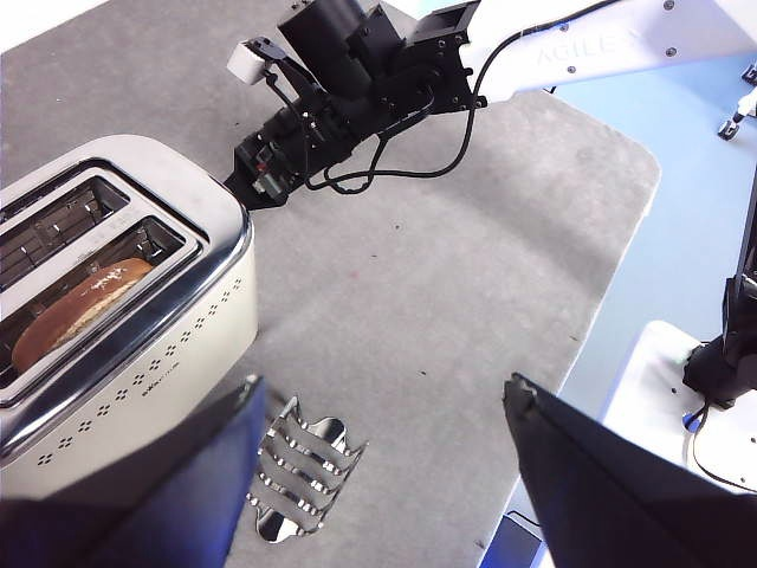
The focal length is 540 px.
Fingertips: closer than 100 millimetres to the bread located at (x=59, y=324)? no
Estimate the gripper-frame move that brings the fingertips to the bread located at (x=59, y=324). left 197 millimetres, down 65 millimetres, forward 181 millimetres
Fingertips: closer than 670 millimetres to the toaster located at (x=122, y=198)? yes
